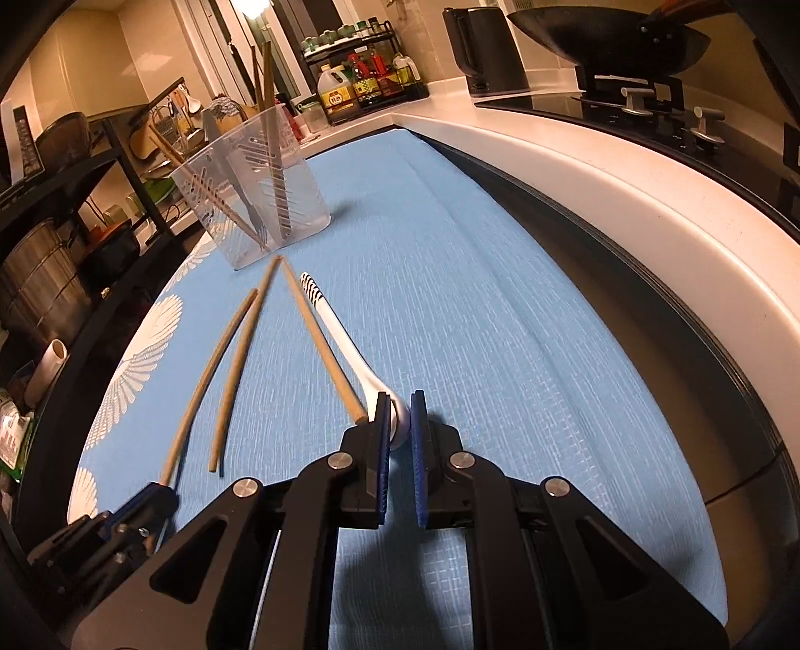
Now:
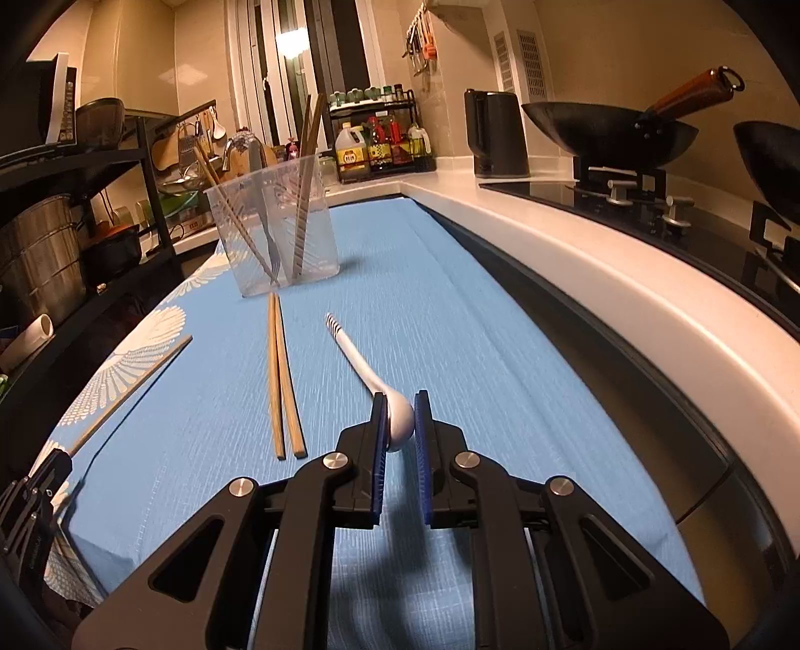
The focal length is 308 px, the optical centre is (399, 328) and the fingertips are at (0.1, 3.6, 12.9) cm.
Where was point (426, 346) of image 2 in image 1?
[426, 306]
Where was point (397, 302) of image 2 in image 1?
[391, 252]
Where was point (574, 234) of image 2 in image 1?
[587, 150]
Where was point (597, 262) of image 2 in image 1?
[618, 181]
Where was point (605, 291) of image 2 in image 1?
[631, 217]
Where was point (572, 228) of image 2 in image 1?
[585, 143]
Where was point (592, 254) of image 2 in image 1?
[611, 172]
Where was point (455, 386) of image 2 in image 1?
[461, 358]
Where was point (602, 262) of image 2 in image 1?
[623, 182]
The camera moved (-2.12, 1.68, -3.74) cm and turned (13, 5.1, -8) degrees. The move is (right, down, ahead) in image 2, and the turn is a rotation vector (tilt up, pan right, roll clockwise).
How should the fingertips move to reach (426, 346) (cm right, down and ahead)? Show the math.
In image 1: (426, 306)
Lens distortion: small
With the camera's turn undone = (426, 306) rotated by (-13, -5.1, 8) degrees = (397, 378)
Disparity in y = 378 - 346 = 32 px
Pixels from centre = 378 - 328 = 50 px
Depth = (focal length * move down - pixels from centre * move ahead) / disparity = (308 * 1.68 - 50 * (-3.74)) / 32 = (517.44 - (-187)) / 32 = 704.44 / 32 = 22.0 cm
Right of the camera = (x - centre x) * depth / focal length = (426 - 399) * 22.0 / 308 = 1.9 cm
Down from the camera = (y - centre y) * depth / focal length = (346 - 328) * 22.0 / 308 = 1.3 cm
Offset = (right, down, depth) - fingertips = (1.9, 1.3, 22.0) - (0.1, 3.6, 12.9) = (1.8, -2.3, 9.1) cm
If I closed now, would that point be between the fingertips? no
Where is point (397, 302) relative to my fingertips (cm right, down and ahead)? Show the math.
In image 1: (391, 252)
Lens distortion: small
With the camera's turn undone = (391, 252) rotated by (-13, -5.1, 8) degrees = (370, 321)
Disparity in x = 370 - 397 = -27 px
Pixels from centre = 370 - 399 = -29 px
Depth = (focal length * move right - pixels from centre * move ahead) / disparity = (308 * (-2.12) - (-29) * (-3.74)) / (-27) = (-652.96 - 108.46) / (-27) = -761.42 / (-27) = 28.2 cm
Right of the camera = (x - centre x) * depth / focal length = (397 - 399) * 28.2 / 308 = -0.2 cm
Down from the camera = (y - centre y) * depth / focal length = (302 - 328) * 28.2 / 308 = -2.4 cm
Offset = (right, down, depth) - fingertips = (-0.2, -2.4, 28.2) - (0.1, 3.6, 12.9) = (-0.3, -6.0, 15.3) cm
If I closed now, would that point be between the fingertips? no
